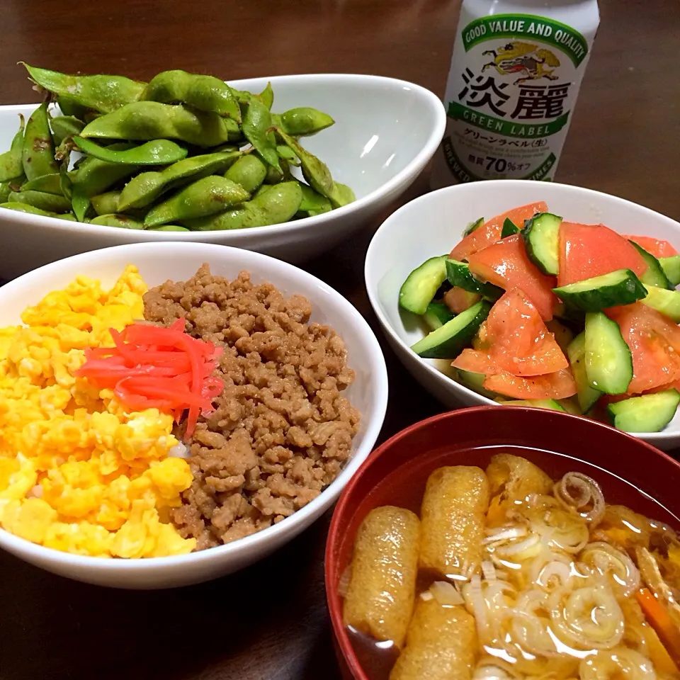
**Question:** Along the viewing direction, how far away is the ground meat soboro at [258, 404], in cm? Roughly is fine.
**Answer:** It's roughly 31 cm from the lens.

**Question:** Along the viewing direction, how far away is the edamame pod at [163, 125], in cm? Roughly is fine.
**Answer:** It's roughly 39 cm from the lens.

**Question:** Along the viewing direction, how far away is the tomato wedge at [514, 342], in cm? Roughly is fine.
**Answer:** It's roughly 34 cm from the lens.

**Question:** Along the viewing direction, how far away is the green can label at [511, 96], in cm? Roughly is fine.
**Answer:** It's roughly 40 cm from the lens.

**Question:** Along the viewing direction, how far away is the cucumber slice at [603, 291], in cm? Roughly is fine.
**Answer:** It's roughly 33 cm from the lens.

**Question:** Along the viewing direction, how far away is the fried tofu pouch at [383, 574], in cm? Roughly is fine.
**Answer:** It's roughly 26 cm from the lens.

